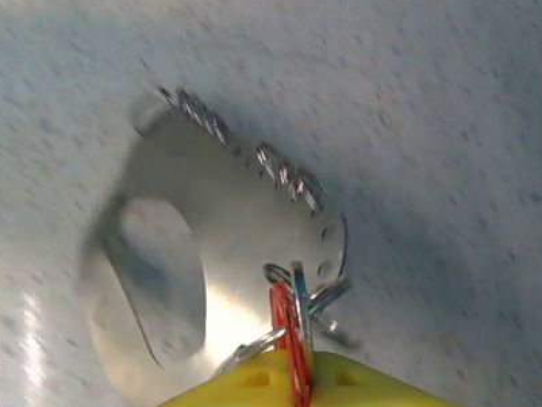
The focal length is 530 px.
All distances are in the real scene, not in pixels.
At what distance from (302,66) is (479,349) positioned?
0.485ft

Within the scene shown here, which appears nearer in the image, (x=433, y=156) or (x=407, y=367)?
(x=407, y=367)

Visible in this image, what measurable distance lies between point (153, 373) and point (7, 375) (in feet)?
0.18

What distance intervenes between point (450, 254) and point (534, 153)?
65 mm

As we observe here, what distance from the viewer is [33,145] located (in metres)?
0.24

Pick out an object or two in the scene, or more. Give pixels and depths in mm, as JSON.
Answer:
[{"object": "keys", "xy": [289, 322], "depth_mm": 81}]

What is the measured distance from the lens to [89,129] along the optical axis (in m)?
0.24

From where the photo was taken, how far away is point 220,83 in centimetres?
25.0

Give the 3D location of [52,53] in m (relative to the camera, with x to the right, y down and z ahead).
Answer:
(-0.105, -0.072, 0.256)

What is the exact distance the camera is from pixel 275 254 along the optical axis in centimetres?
22.0

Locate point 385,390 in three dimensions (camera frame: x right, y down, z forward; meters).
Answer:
(0.016, 0.027, 0.076)

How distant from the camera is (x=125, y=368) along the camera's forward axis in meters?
0.21

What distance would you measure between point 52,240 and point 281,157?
0.10m

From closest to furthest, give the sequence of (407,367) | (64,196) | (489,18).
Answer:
(407,367) → (64,196) → (489,18)

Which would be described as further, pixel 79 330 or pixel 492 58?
pixel 492 58

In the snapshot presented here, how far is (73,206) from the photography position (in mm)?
231

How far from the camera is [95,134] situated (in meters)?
0.24

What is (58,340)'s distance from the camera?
21.4 centimetres
